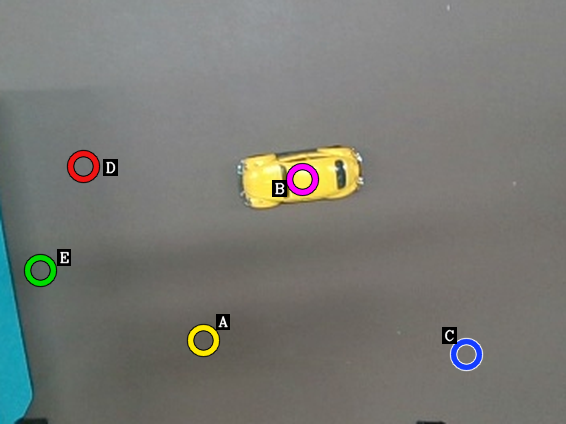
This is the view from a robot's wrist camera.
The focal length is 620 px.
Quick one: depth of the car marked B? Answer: 0.541 m
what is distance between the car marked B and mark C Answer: 0.248 m
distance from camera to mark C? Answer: 0.615 m
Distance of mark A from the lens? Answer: 0.596 m
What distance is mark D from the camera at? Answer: 0.558 m
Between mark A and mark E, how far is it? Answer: 0.166 m
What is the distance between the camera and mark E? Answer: 0.573 m
